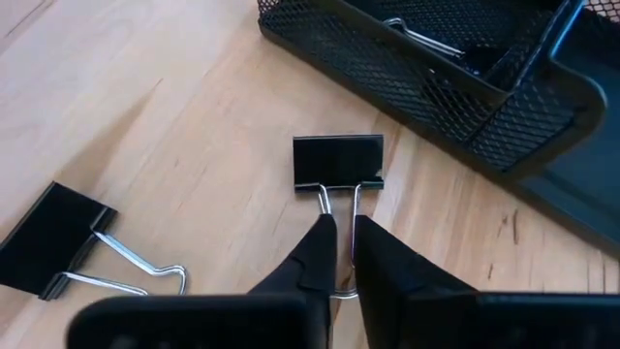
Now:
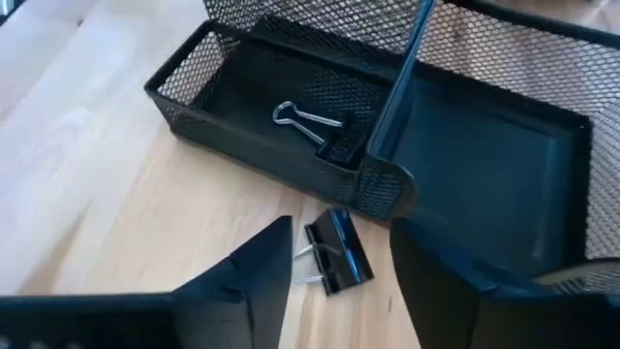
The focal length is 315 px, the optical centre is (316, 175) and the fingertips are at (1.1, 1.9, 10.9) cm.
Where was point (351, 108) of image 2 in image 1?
[470, 38]
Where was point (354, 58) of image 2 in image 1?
out of view
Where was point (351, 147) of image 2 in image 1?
[484, 71]
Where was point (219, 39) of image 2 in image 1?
out of view
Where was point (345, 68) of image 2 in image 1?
out of view
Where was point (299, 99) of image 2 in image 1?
[408, 20]
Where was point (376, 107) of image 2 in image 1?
[502, 38]
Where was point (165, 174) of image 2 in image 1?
[243, 72]
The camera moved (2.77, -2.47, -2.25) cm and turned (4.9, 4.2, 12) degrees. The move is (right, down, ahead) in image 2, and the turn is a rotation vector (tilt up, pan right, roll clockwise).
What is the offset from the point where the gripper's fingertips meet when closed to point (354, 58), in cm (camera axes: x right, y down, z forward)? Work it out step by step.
Match in image 1: out of view, so can't triangulate
Depth by eye ≈ 18.4 cm
Right of the camera = (x - centre x) × depth / focal length = (354 - 316) × 18.4 / 315 = 2.2 cm
Down from the camera = (y - centre y) × depth / focal length = (58 - 175) × 18.4 / 315 = -6.8 cm
From the fingertips = (right, down, depth) - fingertips = (2.2, -6.8, 18.4) - (1.1, 1.9, 10.9) = (1.1, -8.7, 7.5) cm
Between the fingers? no
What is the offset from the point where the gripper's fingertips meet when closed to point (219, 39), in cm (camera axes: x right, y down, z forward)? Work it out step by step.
Match in image 1: out of view, so can't triangulate
Depth by eye ≈ 16.6 cm
Right of the camera = (x - centre x) × depth / focal length = (219 - 316) × 16.6 / 315 = -5.1 cm
Down from the camera = (y - centre y) × depth / focal length = (39 - 175) × 16.6 / 315 = -7.2 cm
From the fingertips = (right, down, depth) - fingertips = (-5.1, -7.2, 16.6) - (1.1, 1.9, 10.9) = (-6.2, -9.1, 5.7) cm
Between the fingers? no
